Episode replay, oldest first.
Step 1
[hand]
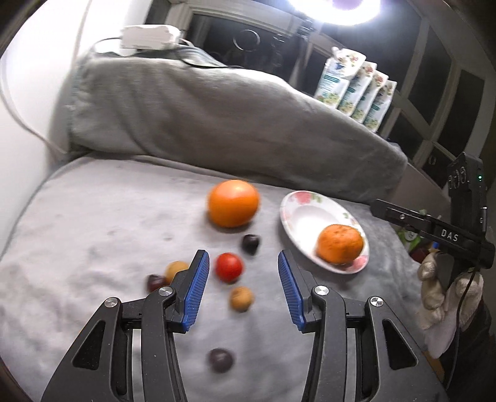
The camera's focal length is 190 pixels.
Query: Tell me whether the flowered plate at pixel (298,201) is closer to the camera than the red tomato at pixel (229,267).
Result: no
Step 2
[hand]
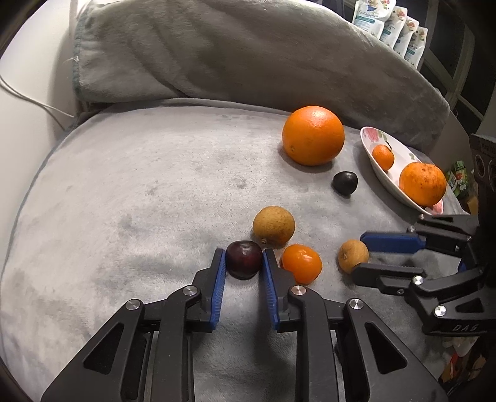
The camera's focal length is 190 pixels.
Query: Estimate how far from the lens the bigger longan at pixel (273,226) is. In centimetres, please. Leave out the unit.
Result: 12
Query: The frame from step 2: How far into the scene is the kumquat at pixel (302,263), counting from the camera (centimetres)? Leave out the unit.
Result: 11
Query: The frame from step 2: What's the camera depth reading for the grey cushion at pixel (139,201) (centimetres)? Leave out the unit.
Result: 14
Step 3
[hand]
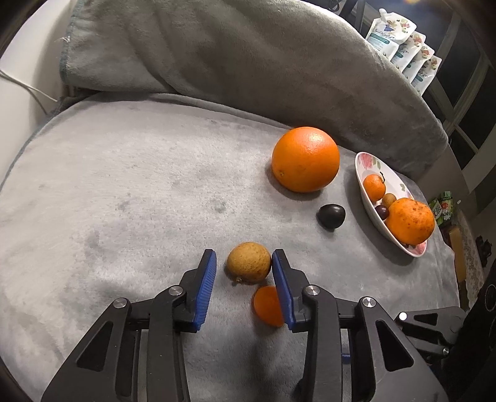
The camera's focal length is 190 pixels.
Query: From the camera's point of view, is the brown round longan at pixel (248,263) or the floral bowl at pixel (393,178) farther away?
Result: floral bowl
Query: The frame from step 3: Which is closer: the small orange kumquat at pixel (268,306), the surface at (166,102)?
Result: small orange kumquat at pixel (268,306)
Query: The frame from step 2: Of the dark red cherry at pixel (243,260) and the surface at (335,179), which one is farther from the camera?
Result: surface at (335,179)
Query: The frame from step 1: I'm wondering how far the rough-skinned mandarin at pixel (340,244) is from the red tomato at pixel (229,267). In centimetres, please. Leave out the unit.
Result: 15
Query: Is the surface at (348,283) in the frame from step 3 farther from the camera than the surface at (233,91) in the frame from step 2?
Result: no
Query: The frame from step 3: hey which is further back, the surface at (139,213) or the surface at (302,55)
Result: surface at (302,55)
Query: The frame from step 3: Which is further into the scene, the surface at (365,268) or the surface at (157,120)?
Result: surface at (157,120)
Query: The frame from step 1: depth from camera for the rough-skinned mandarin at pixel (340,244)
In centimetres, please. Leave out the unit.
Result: 23
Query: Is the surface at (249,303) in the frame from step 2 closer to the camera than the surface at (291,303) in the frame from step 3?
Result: no
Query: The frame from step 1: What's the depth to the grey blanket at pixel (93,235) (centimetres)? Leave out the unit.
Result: 18
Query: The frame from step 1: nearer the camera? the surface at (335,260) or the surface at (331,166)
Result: surface at (335,260)
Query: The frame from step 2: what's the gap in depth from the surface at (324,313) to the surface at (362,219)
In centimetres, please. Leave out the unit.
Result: 10
